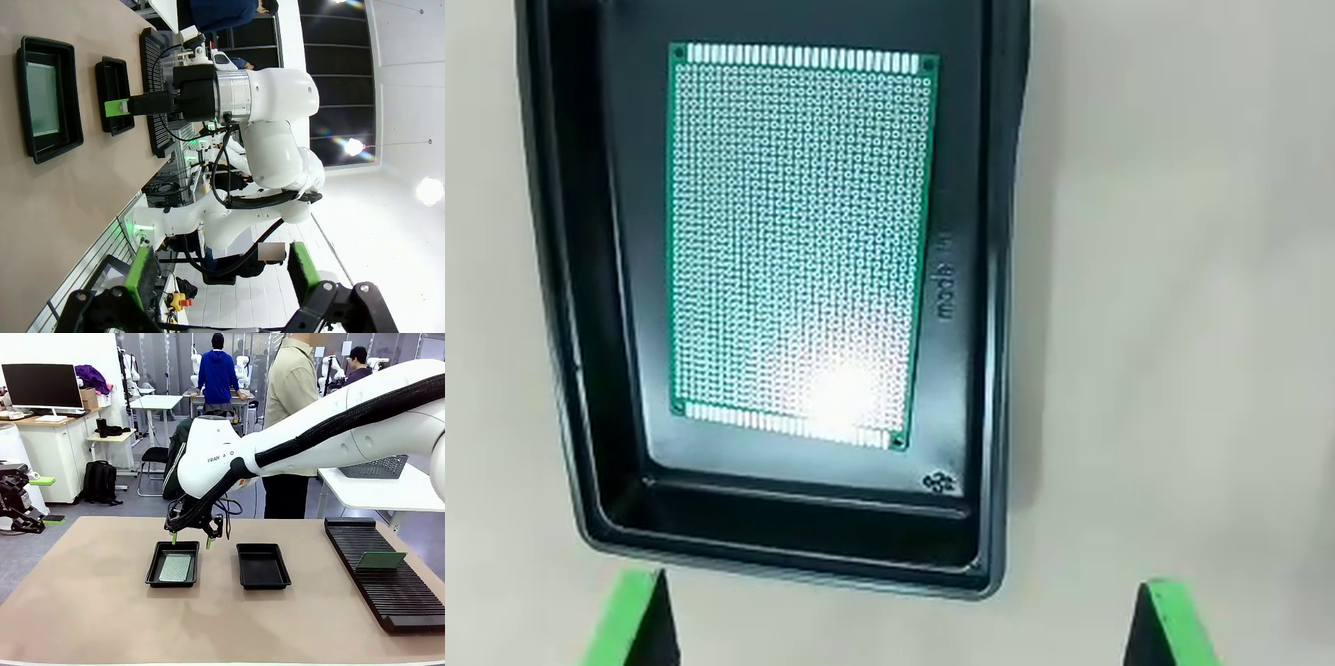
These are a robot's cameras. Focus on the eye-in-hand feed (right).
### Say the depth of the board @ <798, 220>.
9.7in

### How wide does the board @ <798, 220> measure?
3.1in

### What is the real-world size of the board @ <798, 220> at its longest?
4.7in

